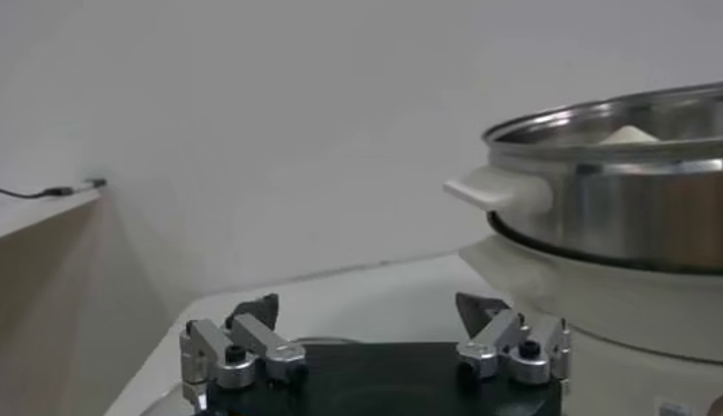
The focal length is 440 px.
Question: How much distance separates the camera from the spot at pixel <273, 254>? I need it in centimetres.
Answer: ~71.6 centimetres

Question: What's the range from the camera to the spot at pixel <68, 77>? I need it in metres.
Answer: ~0.628 metres

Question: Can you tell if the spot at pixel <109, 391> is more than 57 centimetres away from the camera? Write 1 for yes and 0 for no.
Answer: 1

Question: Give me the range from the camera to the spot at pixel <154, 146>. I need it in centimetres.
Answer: ~66.1 centimetres

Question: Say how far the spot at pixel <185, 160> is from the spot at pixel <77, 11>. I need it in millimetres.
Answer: ~254 millimetres

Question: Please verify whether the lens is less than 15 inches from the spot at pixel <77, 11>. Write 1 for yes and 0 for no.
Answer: 0

